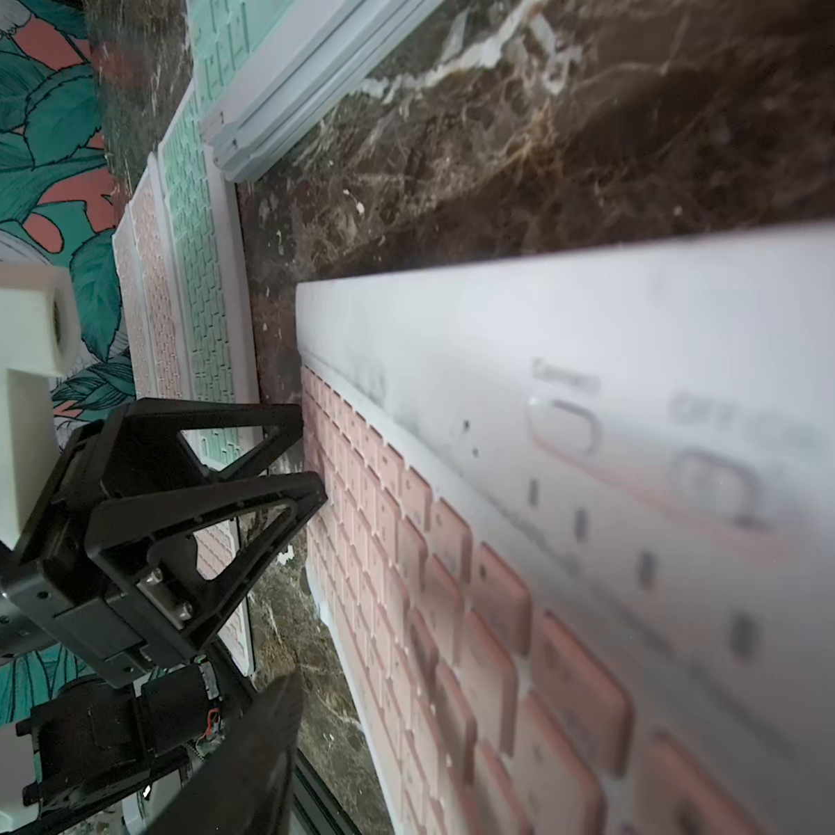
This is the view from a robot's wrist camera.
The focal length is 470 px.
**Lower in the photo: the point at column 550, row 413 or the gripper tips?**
The gripper tips

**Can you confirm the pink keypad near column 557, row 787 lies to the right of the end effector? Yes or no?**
Yes

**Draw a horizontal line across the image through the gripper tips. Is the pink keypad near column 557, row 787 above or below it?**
Below

